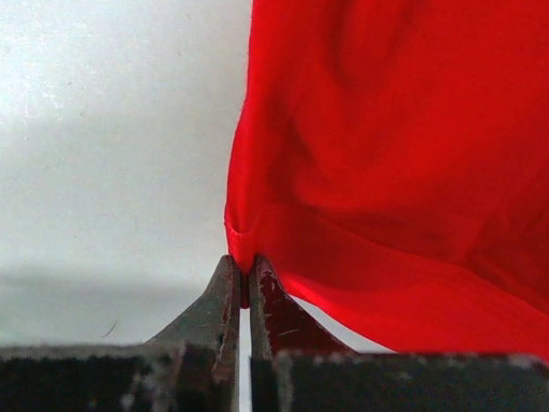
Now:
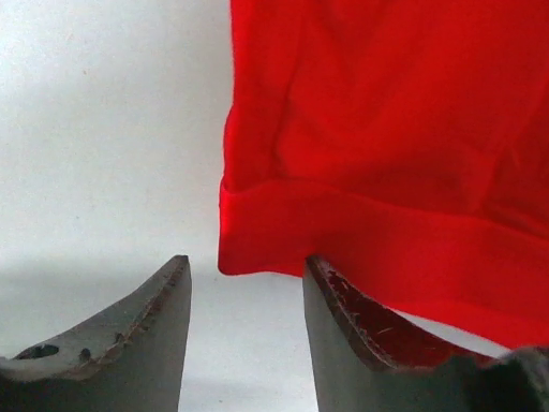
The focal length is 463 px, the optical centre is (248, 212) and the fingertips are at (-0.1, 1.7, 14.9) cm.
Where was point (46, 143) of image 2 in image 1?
[49, 169]
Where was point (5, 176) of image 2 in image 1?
[13, 193]
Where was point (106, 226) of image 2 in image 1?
[101, 245]
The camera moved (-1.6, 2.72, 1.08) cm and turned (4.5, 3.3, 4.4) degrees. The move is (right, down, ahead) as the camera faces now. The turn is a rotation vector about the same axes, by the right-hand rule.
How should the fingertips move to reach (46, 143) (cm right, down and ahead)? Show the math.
Same point in image 1: (49, 169)
Lens distortion: small
Corrected for the turn = (49, 169) rotated by (-4.5, -3.3, -4.4) degrees = (16, 222)
Disparity in y = 222 - 143 = 79 px
Pixels from centre = 222 - 212 = 10 px
Depth = (focal length * move down - pixels from centre * move ahead) / disparity = (463 * 2.72 - 10 * 1.08) / 79 = (1259.36 - 10.8) / 79 = 1248.56 / 79 = 15.8 cm
Right of the camera = (x - centre x) * depth / focal length = (46 - 248) * 15.8 / 463 = -6.9 cm
Down from the camera = (y - centre y) * depth / focal length = (143 - 212) * 15.8 / 463 = -2.4 cm
From the fingertips = (right, down, depth) - fingertips = (-6.9, -2.4, 15.8) - (-0.1, 1.7, 14.9) = (-6.8, -4.1, 0.9) cm
Is that point where the fingertips would close? no
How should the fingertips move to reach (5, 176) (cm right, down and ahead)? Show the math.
Same point in image 1: (13, 193)
Lens distortion: small
Corrected for the turn = (13, 193) rotated by (-4.5, -3.3, -4.4) degrees = (-21, 249)
Disparity in y = 249 - 176 = 73 px
Pixels from centre = 249 - 212 = 37 px
Depth = (focal length * move down - pixels from centre * move ahead) / disparity = (463 * 2.72 - 37 * 1.08) / 73 = (1259.36 - 39.96) / 73 = 1219.4 / 73 = 16.7 cm
Right of the camera = (x - centre x) * depth / focal length = (5 - 248) * 16.7 / 463 = -8.8 cm
Down from the camera = (y - centre y) * depth / focal length = (176 - 212) * 16.7 / 463 = -1.3 cm
From the fingertips = (right, down, depth) - fingertips = (-8.8, -1.3, 16.7) - (-0.1, 1.7, 14.9) = (-8.7, -3.0, 1.8) cm
Is that point where the fingertips would close? no
